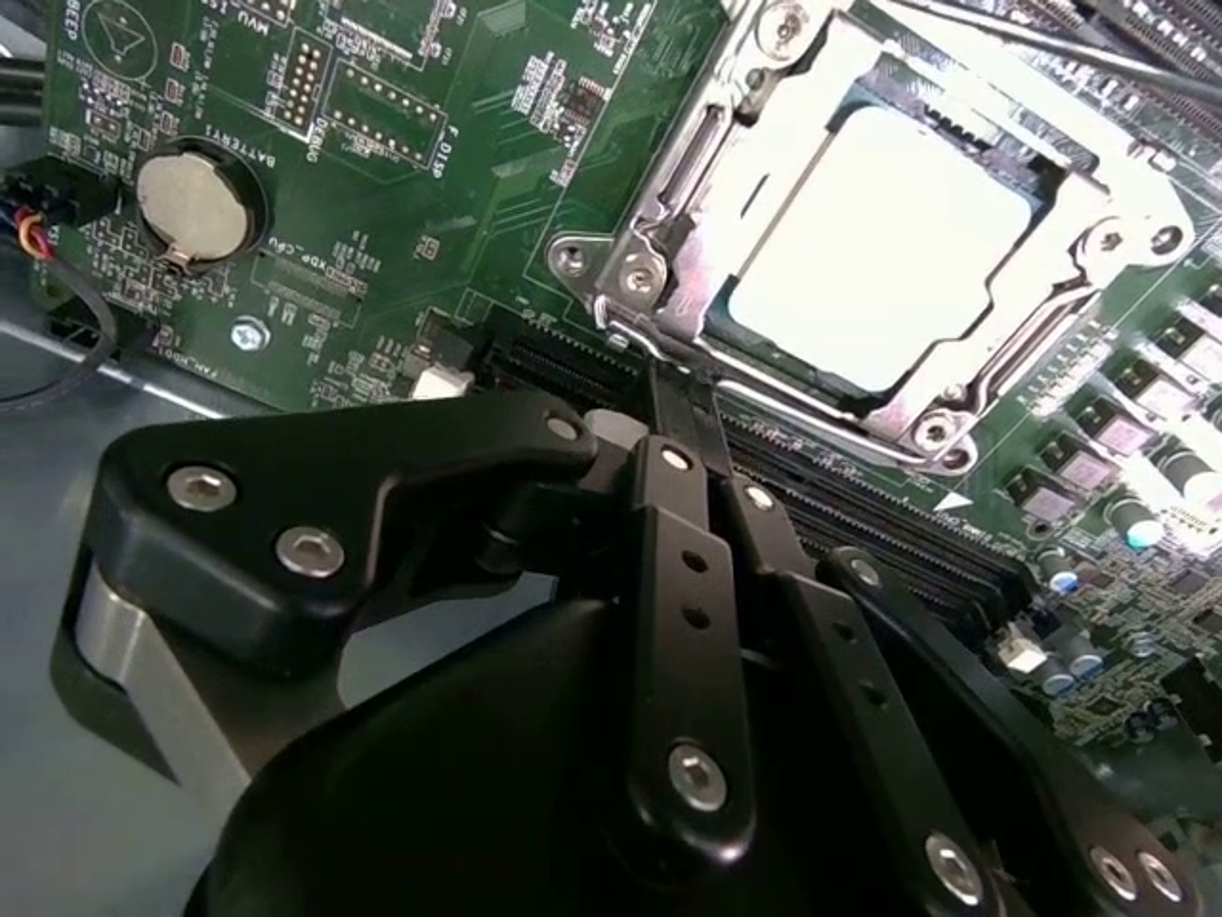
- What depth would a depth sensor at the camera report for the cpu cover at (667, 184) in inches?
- 5.2 in
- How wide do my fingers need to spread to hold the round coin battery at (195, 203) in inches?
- 0.9 in
